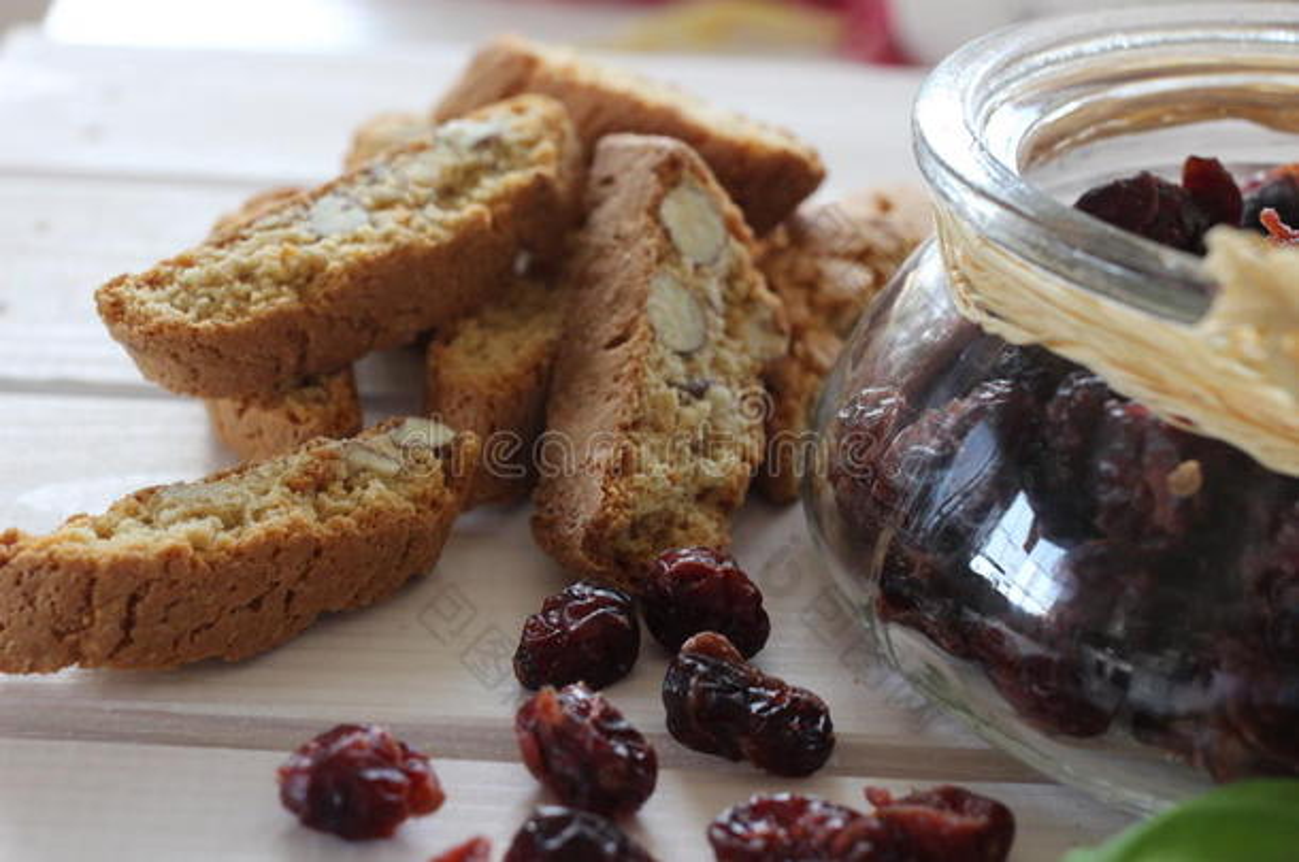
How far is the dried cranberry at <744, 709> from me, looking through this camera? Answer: The dried cranberry at <744, 709> sits about 259 mm away.
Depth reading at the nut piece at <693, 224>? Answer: Roughly 301 mm.
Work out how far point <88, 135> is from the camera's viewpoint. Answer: That's 389 mm.
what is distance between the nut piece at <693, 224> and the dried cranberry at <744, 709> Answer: I get 68 mm.
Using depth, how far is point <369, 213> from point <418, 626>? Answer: ~52 mm
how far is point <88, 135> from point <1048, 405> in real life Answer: About 191 mm, straight-line.
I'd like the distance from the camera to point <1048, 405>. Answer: I'd estimate 252 mm.
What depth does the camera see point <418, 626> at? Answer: Depth: 281 mm.
